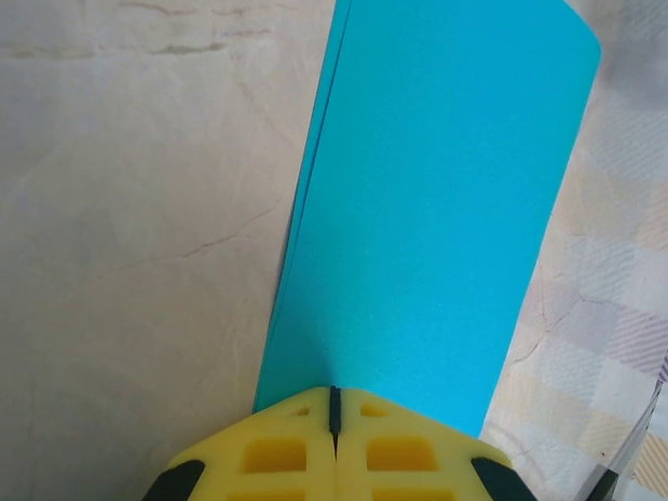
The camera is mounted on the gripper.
[request] Is the camera more than 300mm away from the point at 540,397?
[reply] Nope
[request] ok so the point at 276,413 and the point at 418,317, which one is further away from the camera in this shot
[reply] point at 418,317
[request] depth of the point at 345,72
(in millimetres) A rough figure will do. Leave out the unit.
[reply] 73
[request] Please give distance of the point at 540,397 from the point at 276,413. (in millimetres) A rough figure will do. Leave out the unit.
[reply] 174
